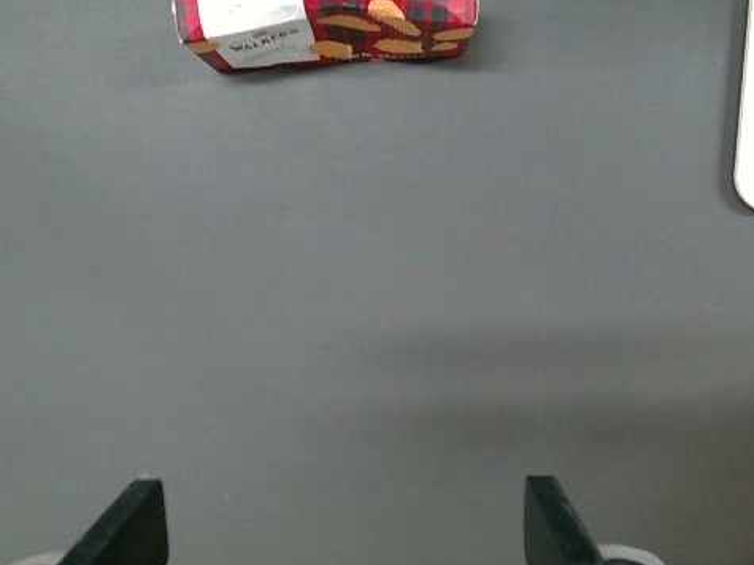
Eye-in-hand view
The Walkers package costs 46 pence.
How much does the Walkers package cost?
The Walkers package costs 46 pence.
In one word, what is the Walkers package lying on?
Surface
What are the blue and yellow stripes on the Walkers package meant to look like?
The Walkers package doesn't have blue and yellow stripes; it has a red and dark tartan check with pictures of biscuits.
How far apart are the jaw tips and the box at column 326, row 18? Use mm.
360 mm
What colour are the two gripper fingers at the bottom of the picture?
The two gripper fingers are black.
